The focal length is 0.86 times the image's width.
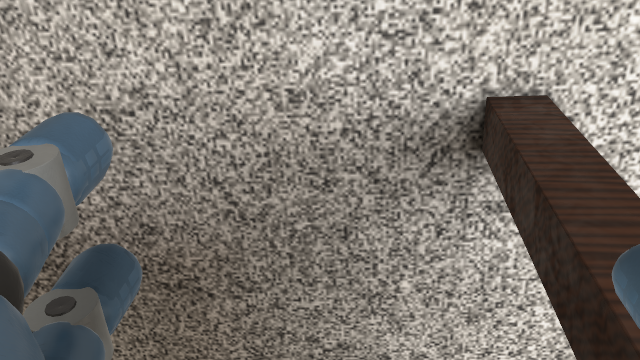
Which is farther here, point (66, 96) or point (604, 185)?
point (66, 96)

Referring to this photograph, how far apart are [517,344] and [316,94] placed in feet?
2.03

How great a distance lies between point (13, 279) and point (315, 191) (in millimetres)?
854

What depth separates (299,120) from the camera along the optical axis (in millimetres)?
879

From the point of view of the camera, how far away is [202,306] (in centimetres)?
107.1

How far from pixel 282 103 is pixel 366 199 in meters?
0.22

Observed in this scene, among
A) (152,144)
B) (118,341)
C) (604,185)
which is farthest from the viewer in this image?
(118,341)

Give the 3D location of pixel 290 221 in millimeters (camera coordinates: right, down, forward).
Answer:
(-52, 73, 967)

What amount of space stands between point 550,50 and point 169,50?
565 mm

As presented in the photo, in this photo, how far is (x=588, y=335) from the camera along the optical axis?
45.3 centimetres

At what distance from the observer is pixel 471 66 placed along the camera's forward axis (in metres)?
0.82

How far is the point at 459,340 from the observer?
106.0 centimetres

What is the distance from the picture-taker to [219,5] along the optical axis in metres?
0.81

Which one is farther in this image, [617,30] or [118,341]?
[118,341]

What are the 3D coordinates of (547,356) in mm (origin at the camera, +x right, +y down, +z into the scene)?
(437, 339, 1062)

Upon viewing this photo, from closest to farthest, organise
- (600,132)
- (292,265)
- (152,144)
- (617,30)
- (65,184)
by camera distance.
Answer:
(65,184), (617,30), (600,132), (152,144), (292,265)

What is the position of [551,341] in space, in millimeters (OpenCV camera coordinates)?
(438, 305, 1044)

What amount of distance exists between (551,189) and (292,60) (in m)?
0.43

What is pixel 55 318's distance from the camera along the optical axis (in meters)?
0.12

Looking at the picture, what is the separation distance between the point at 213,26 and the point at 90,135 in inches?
29.04

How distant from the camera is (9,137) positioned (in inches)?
36.74

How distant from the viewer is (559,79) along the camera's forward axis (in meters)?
0.82

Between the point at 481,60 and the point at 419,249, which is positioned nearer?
the point at 481,60
